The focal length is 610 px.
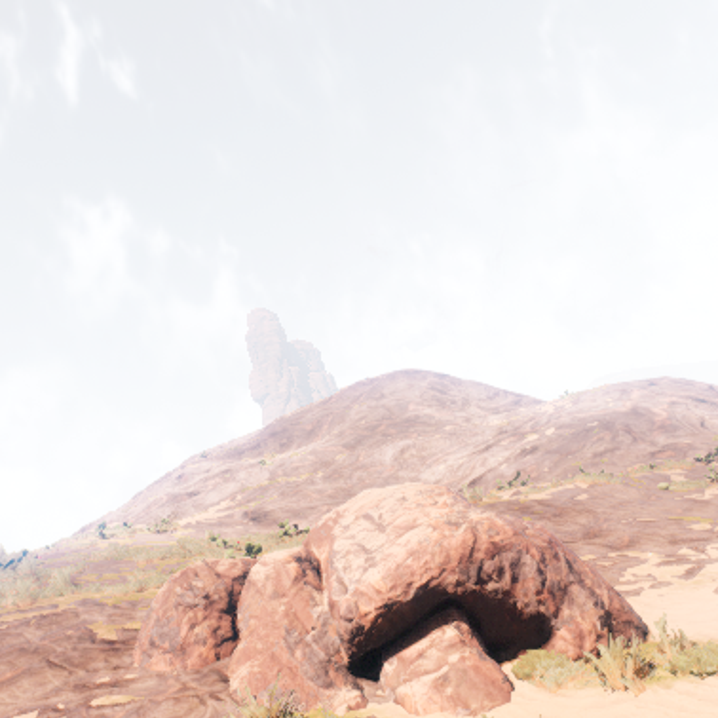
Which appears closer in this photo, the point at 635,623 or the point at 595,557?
the point at 635,623

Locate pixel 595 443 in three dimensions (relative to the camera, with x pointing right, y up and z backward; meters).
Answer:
(9.46, -3.48, -23.92)

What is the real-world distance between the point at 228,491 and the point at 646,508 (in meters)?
23.4

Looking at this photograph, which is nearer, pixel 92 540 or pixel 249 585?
pixel 249 585

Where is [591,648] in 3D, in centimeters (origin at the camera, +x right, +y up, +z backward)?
(239, -299, -612)

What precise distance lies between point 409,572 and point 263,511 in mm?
19781

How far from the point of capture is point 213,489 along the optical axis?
33040 millimetres

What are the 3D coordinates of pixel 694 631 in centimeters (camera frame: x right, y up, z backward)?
(357, -293, -632)

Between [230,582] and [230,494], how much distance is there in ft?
80.2

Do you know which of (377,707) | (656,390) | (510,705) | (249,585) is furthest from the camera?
(656,390)

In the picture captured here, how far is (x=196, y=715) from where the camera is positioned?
5.85 metres

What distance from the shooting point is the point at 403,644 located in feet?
20.5

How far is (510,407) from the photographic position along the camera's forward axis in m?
41.7

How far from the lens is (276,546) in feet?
43.6

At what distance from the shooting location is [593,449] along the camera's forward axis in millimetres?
23486

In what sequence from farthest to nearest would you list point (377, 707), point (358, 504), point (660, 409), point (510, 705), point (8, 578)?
point (660, 409) → point (8, 578) → point (358, 504) → point (377, 707) → point (510, 705)

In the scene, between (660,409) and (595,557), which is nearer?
(595,557)

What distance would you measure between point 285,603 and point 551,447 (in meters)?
20.3

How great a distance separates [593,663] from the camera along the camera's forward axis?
580 cm

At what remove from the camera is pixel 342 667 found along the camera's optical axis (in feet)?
20.8

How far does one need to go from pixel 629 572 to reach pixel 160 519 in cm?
1676

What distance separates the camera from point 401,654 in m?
6.11

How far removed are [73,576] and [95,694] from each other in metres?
7.27
